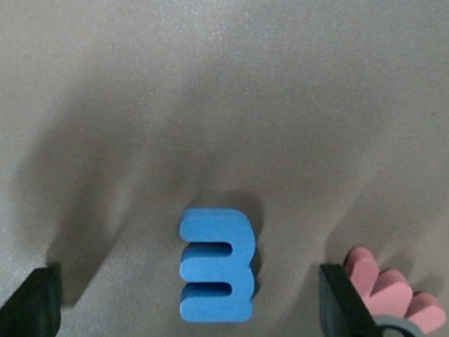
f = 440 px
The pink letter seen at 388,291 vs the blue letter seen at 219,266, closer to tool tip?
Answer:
The blue letter.
